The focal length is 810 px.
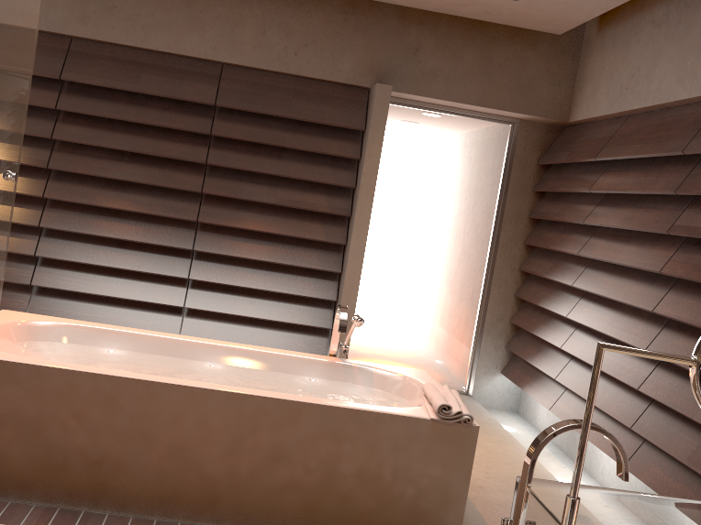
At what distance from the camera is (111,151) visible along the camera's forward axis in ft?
17.1

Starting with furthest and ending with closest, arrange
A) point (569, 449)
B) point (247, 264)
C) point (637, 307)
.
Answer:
point (247, 264), point (569, 449), point (637, 307)

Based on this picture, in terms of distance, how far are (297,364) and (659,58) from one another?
2521mm

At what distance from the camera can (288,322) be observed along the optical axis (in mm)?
5357

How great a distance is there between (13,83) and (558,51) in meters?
3.58

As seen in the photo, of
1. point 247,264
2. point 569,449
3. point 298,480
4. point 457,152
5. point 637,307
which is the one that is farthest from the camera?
point 457,152

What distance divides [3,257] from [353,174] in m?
2.42

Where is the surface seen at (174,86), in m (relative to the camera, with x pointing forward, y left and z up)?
(5.16, 1.13, 1.13)

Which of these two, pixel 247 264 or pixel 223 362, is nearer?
pixel 223 362

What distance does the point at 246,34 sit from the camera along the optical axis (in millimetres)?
5217

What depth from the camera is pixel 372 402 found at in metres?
3.46

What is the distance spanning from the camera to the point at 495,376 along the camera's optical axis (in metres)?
5.90

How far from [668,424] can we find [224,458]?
2030mm

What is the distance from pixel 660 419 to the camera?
12.4 feet

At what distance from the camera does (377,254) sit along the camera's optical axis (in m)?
5.74

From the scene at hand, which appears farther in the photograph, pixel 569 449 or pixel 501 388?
pixel 501 388

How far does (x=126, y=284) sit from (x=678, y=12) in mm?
3609

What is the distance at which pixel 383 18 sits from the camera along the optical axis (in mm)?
5310

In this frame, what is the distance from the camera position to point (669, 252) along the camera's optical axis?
155 inches

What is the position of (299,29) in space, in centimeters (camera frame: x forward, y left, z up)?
(525, 33, 152)

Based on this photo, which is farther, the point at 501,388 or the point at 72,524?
the point at 501,388

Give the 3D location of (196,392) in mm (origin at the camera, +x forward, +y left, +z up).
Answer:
(2904, 550, -466)

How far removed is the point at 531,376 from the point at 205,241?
7.61ft
